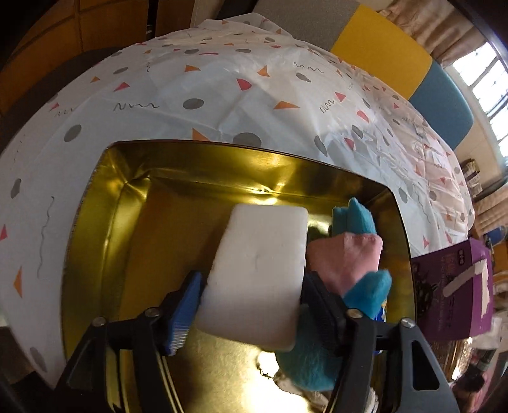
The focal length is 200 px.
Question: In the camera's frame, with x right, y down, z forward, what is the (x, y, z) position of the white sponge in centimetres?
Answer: (-0.1, 3.9, 10.1)

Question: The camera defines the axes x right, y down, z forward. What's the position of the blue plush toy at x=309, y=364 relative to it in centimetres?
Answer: (3.0, 7.4, 7.8)

